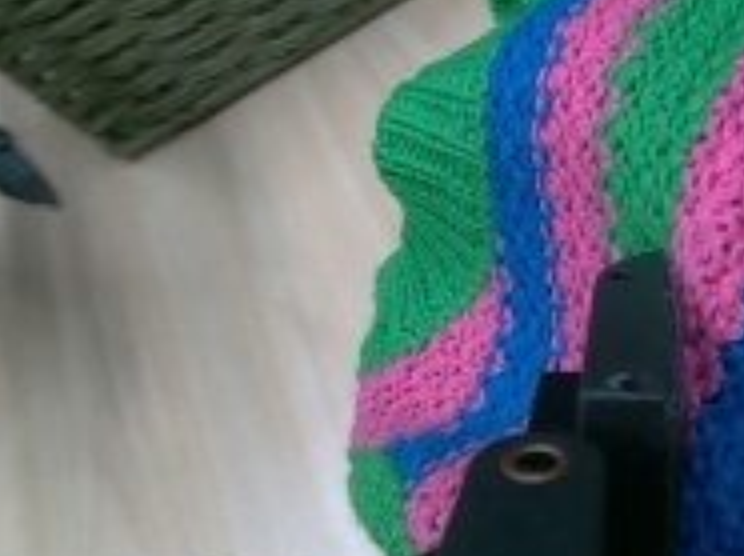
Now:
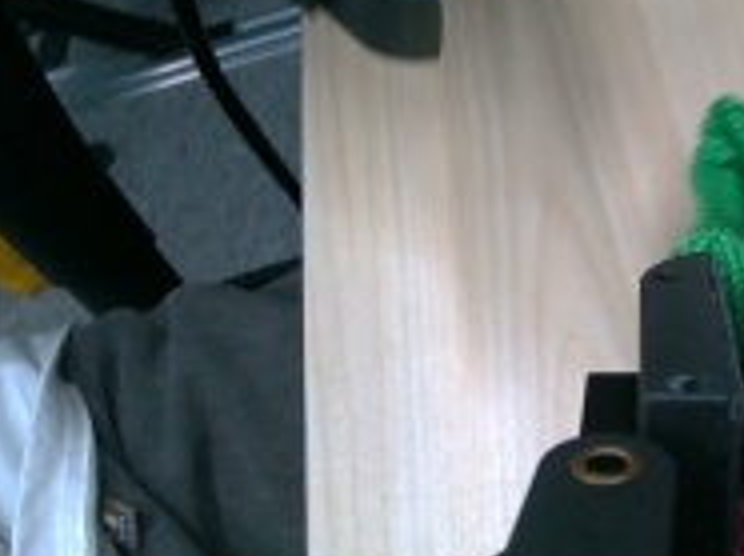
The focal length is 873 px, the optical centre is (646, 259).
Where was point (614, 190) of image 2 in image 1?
[144, 443]
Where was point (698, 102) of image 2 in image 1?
[201, 352]
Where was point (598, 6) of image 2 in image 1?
[129, 285]
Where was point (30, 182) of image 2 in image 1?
out of view
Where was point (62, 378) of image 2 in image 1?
out of view
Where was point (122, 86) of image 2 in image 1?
out of view
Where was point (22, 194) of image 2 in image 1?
out of view
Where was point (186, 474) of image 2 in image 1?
out of view
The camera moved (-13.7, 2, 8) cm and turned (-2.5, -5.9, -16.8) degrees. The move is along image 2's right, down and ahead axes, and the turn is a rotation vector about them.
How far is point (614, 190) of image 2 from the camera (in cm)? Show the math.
In image 1: (144, 443)
Lens distortion: small
Without the rotation = (144, 443) rotated by (2.5, 5.9, 16.8) degrees = (234, 264)
Disparity in x = 234 - 614 = -380 px
Pixels from centre = 234 - 646 = -412 px
Depth = (focal length * move right - pixels from centre * move ahead) / disparity = (873 * (-13.7) - (-412) * 8) / (-380) = (-11960.1 - (-3296)) / (-380) = -8664.1 / (-380) = 22.8 cm
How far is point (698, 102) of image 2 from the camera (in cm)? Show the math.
In image 1: (201, 352)
Lens distortion: small
Without the rotation = (201, 352) rotated by (2.5, 5.9, 16.8) degrees = (306, 197)
Disparity in x = 306 - 698 = -392 px
Pixels from centre = 306 - 646 = -340 px
Depth = (focal length * move right - pixels from centre * move ahead) / disparity = (873 * (-13.7) - (-340) * 8) / (-392) = (-11960.1 - (-2720)) / (-392) = -9240.1 / (-392) = 23.6 cm
